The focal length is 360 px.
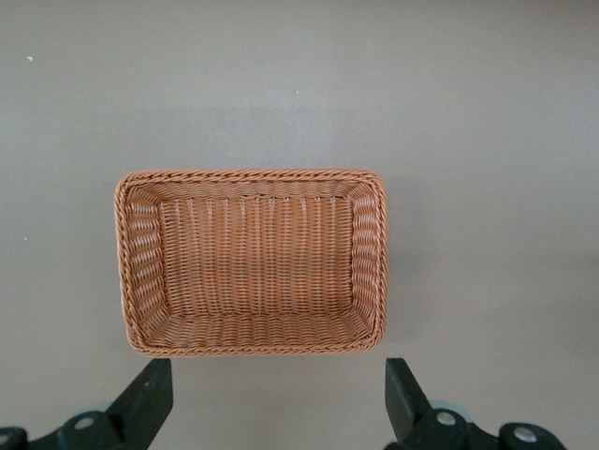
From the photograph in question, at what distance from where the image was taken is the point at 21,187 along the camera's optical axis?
498 millimetres

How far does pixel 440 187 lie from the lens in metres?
0.527

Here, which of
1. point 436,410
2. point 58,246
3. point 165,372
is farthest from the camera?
point 58,246

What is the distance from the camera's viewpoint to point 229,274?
1.698ft

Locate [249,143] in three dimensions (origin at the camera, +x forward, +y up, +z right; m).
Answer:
(0.503, 0.118, -0.073)

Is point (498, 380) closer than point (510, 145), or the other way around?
point (510, 145)

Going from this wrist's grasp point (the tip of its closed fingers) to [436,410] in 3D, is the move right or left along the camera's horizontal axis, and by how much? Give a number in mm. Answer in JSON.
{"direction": "right", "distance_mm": 51}

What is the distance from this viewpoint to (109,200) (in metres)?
0.506

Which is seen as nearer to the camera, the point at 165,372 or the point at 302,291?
the point at 165,372

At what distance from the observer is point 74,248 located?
0.514m

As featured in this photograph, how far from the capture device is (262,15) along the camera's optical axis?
1.567 ft

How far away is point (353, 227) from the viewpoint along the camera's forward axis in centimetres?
51.8

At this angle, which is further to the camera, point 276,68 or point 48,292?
point 48,292

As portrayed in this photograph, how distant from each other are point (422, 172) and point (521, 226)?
0.176m

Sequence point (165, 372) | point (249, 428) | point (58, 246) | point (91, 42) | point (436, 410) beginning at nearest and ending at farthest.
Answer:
point (436, 410) < point (165, 372) < point (91, 42) < point (58, 246) < point (249, 428)

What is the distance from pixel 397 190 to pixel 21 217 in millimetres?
534

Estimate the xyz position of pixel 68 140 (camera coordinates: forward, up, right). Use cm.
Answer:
(49.1, 12.1, -31.9)

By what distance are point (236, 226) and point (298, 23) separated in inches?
11.22

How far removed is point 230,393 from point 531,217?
1.710 ft

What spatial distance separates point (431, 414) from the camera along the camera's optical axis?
0.108m

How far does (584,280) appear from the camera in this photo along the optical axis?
1.839 feet

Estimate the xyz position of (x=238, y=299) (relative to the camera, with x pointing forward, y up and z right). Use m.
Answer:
(0.523, -0.102, -0.093)

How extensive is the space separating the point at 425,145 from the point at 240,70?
27.8 centimetres

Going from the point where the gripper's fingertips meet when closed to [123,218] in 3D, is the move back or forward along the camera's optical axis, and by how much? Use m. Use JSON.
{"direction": "forward", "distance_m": 0.262}

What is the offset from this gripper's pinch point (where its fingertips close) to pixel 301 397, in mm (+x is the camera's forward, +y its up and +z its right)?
(380, -192, 9)

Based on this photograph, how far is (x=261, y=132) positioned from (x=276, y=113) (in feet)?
0.107

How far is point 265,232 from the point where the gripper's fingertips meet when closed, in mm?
356
